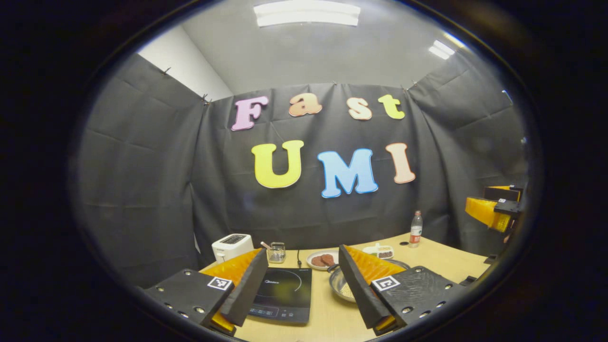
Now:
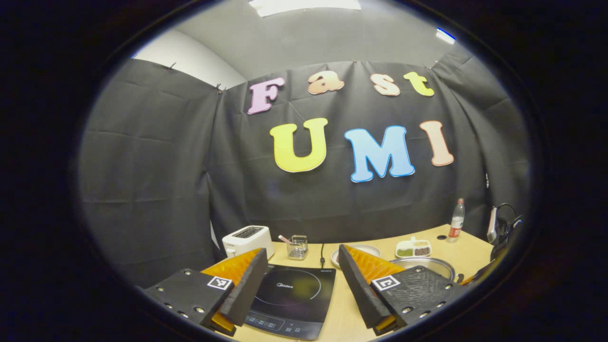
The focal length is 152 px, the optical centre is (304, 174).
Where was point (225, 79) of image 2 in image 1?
[212, 90]
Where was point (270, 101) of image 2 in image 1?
[253, 120]
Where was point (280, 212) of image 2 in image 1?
[259, 222]
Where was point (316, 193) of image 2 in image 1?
[291, 206]
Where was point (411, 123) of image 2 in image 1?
[378, 146]
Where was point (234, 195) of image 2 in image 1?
[217, 206]
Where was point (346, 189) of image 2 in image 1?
[317, 203]
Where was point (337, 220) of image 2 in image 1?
[310, 230]
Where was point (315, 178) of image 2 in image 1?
[291, 193]
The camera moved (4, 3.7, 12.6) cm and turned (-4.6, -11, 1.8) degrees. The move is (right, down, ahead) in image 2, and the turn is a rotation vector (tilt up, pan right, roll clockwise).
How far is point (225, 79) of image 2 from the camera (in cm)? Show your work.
Same point in image 1: (212, 90)
Lens distortion: too large to triangulate
Estimated depth ≈ 168.7 cm
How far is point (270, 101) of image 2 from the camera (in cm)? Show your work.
Same point in image 1: (253, 120)
Lens distortion: too large to triangulate
Estimated depth ≈ 97.5 cm
